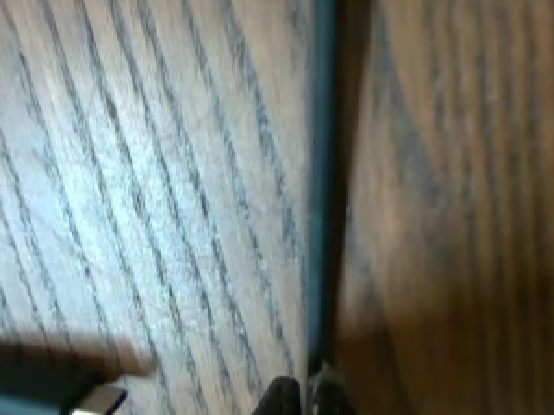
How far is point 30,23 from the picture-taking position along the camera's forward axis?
96 mm

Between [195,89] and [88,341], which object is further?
[88,341]

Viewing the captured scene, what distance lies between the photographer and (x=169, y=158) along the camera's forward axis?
0.314 feet

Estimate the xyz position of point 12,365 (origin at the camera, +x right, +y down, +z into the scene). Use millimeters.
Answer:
(-50, 30, 116)

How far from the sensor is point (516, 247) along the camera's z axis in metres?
0.084

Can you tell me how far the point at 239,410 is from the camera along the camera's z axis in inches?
4.17

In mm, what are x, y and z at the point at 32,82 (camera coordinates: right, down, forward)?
(-39, -20, 99)

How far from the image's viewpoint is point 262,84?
8.8cm

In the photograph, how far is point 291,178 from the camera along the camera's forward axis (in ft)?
0.298

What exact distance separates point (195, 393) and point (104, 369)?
0.018 m

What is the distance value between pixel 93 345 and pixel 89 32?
0.180ft

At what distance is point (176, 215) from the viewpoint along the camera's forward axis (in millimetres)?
99

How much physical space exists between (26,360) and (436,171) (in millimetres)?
84

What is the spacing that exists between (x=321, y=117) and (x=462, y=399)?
49 millimetres

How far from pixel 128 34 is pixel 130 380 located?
61 millimetres

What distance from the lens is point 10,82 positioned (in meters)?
0.100

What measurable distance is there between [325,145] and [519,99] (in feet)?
0.090

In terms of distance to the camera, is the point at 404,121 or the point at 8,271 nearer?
the point at 404,121

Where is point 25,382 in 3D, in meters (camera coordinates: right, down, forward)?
(-0.046, 0.032, 0.112)

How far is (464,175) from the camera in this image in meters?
0.083
